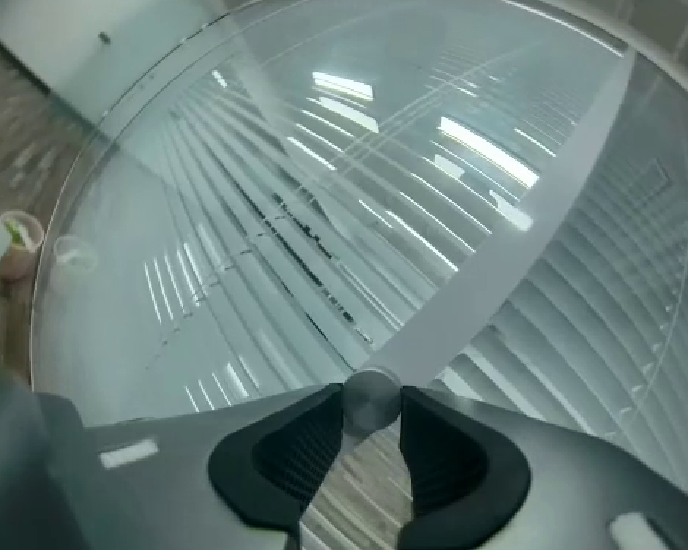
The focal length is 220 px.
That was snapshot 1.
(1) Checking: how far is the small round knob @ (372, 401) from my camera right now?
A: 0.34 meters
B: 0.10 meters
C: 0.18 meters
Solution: B
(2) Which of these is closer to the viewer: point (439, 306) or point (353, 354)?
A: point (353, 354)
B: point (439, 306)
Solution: B
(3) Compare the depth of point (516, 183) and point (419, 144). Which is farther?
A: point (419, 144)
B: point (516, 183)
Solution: A
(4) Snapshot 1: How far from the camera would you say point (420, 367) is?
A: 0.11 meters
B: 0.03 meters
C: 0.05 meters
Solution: A
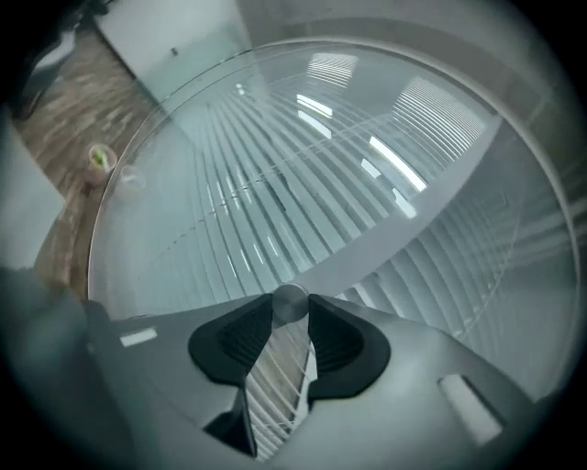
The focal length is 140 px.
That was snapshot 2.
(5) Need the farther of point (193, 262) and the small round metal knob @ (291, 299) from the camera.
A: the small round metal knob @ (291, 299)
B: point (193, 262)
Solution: B
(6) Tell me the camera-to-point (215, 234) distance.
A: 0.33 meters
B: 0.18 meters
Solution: B
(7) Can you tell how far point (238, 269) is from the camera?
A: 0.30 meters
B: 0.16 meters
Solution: B
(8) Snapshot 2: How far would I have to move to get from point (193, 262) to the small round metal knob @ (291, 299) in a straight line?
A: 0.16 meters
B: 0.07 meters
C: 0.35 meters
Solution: A
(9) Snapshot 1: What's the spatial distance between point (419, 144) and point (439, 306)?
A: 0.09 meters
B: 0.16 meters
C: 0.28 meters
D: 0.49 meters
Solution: B
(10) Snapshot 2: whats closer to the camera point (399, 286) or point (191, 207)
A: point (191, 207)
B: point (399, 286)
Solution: B
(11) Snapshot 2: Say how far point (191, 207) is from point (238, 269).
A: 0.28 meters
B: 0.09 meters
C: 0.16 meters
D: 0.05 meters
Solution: C
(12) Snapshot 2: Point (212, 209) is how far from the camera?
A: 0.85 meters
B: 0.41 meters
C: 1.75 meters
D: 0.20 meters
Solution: D
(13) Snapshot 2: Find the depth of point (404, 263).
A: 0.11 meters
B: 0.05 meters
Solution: A
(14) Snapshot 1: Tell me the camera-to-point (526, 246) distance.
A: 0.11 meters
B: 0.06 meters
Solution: A
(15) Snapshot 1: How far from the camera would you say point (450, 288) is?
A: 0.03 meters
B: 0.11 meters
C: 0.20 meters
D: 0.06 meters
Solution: B
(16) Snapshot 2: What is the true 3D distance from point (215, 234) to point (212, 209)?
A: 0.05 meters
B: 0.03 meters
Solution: A
